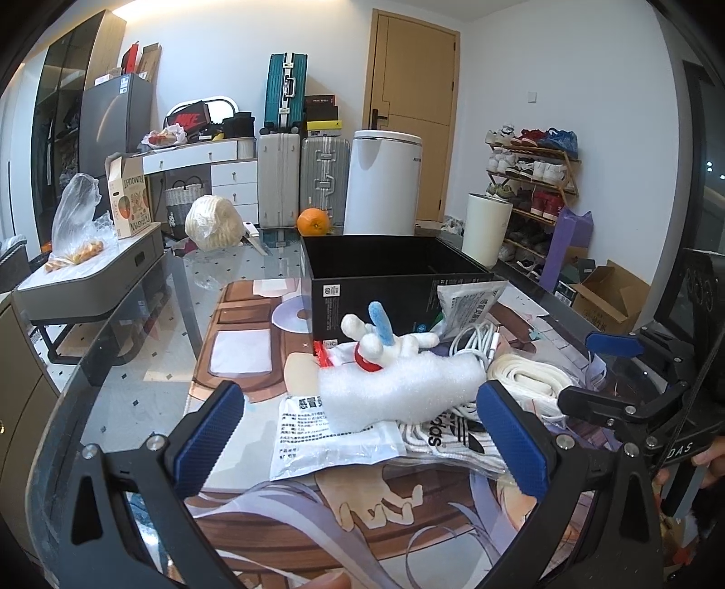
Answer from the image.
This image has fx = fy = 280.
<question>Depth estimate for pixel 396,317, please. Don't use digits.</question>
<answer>Twenty-four centimetres.</answer>
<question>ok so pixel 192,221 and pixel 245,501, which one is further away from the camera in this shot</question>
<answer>Pixel 192,221.</answer>
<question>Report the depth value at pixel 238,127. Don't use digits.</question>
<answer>One hundred fifty-three centimetres.</answer>
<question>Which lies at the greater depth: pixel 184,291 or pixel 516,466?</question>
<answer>Pixel 184,291.</answer>
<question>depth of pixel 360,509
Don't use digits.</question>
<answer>Thirteen centimetres.</answer>
